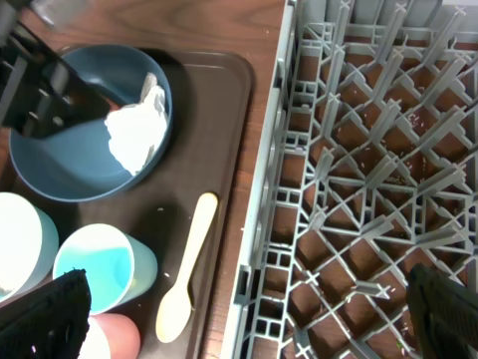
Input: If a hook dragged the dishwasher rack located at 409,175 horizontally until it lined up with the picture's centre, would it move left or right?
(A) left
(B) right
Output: A
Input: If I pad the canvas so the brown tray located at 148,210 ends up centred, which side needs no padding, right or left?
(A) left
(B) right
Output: B
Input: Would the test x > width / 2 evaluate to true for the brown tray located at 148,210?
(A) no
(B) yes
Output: A
